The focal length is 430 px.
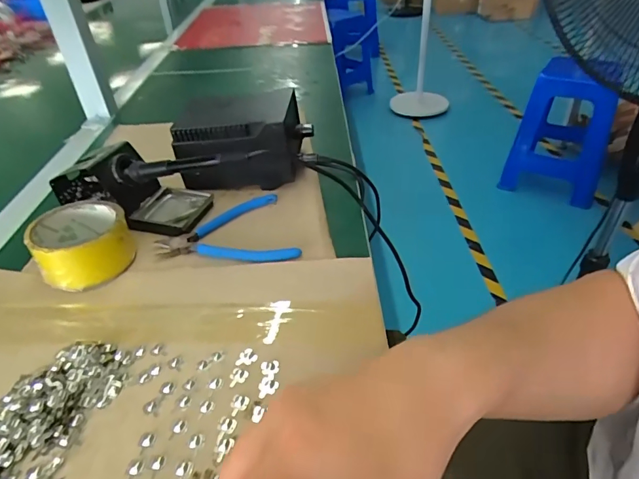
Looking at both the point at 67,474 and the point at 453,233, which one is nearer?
the point at 67,474

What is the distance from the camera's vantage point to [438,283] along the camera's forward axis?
63.61 inches

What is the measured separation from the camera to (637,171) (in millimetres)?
693

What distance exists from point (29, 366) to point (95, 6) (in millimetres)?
2017

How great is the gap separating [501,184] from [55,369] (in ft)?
6.601

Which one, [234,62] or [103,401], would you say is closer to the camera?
[103,401]

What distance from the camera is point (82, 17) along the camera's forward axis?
65.8cm

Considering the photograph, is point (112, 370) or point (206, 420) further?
point (112, 370)

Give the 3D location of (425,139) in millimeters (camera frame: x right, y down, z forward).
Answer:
(612, -578, 2496)

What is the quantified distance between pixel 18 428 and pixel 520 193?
80.83 inches

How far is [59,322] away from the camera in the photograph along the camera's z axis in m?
0.375

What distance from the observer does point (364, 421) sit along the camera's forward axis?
0.204 m

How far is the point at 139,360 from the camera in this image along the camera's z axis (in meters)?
0.342

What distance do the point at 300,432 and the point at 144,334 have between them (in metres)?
0.211

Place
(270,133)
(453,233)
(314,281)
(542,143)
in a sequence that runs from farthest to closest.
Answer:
(542,143), (453,233), (270,133), (314,281)

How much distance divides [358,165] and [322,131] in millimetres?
1080

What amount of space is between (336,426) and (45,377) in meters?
0.251

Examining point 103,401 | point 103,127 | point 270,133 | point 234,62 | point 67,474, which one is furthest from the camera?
point 234,62

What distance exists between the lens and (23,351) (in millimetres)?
355

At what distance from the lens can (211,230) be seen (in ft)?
1.546

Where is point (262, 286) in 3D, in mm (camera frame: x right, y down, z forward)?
(-53, 44, 403)

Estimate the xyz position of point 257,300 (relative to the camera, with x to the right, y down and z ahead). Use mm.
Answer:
(-56, 54, 390)

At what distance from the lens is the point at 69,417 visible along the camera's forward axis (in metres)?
0.306
